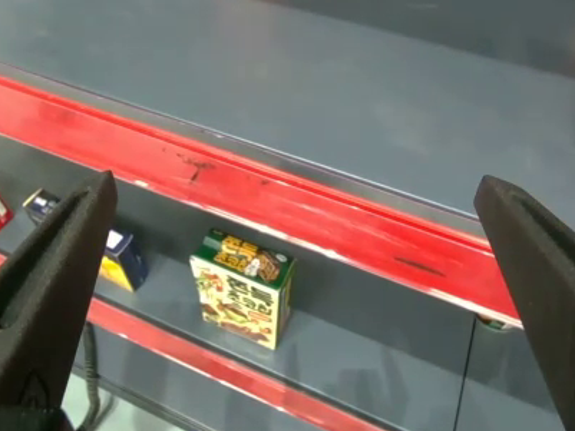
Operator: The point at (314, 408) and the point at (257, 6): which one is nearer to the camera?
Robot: The point at (257, 6)
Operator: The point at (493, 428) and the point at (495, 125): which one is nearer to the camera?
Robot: The point at (495, 125)
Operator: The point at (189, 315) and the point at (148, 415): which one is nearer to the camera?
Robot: The point at (189, 315)
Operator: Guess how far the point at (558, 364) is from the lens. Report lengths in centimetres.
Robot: 9.6 centimetres
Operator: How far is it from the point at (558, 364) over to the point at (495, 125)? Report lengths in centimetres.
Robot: 24.5 centimetres
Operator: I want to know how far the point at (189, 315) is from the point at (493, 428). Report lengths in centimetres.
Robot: 38.8 centimetres
